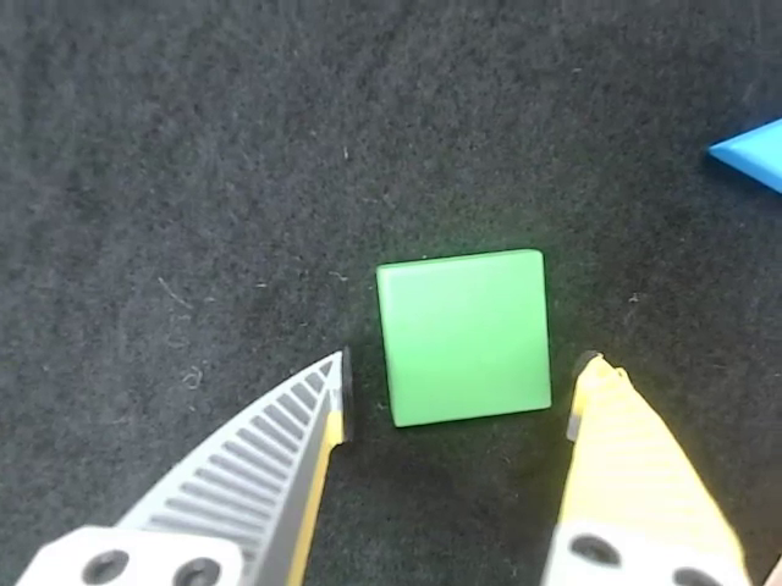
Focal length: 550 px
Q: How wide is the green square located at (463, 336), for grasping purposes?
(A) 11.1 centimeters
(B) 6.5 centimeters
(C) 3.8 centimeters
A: (C) 3.8 centimeters
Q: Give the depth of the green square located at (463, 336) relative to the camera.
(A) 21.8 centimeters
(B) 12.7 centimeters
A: (B) 12.7 centimeters
